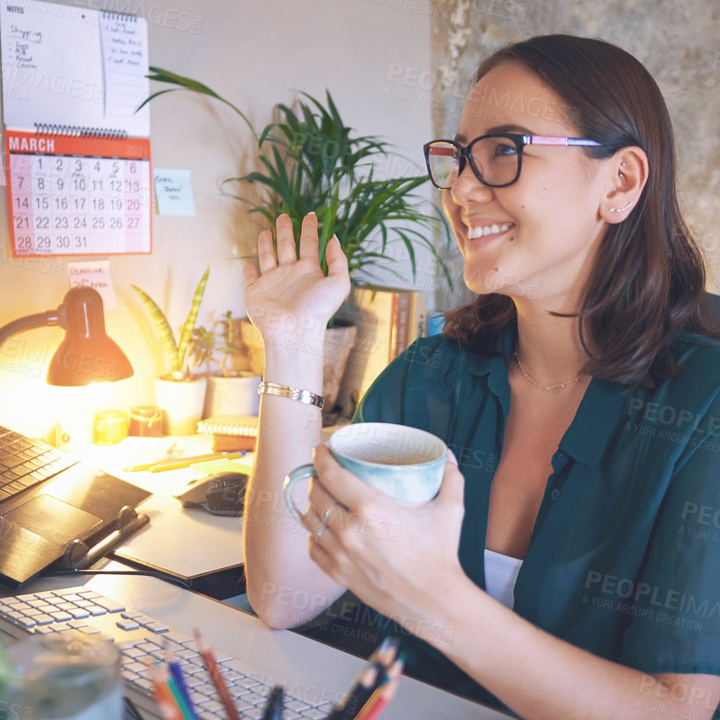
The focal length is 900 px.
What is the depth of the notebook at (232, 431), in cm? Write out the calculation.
Edge pixels: (198, 429), (258, 429)
Actual span across the view: about 12.9 cm
Apparent span = 258 - 198 = 60 px
Depth = focal length * actual span / apparent span = 900 * 12.9 / 60 = 193.5 cm
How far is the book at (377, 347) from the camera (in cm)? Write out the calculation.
Edge pixels: (355, 287), (350, 418)
Actual span across the view: about 33.7 cm
Apparent span = sqrt((355 - 350)^2 + (418 - 287)^2) = 131 px
Depth = focal length * actual span / apparent span = 900 * 33.7 / 131 = 231.5 cm
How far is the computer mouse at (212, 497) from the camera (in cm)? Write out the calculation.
Edge pixels: (175, 497), (243, 507)
Actual span across the view: about 11.7 cm
Apparent span = sqrt((243 - 175)^2 + (507 - 497)^2) = 69 px
Depth = focal length * actual span / apparent span = 900 * 11.7 / 69 = 152.6 cm
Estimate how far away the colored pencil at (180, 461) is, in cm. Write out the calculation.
Edge pixels: (125, 470), (252, 451)
Actual span across the view: about 25.3 cm
Apparent span = sqrt((252 - 125)^2 + (470 - 451)^2) = 128 px
Depth = focal length * actual span / apparent span = 900 * 25.3 / 128 = 177.9 cm
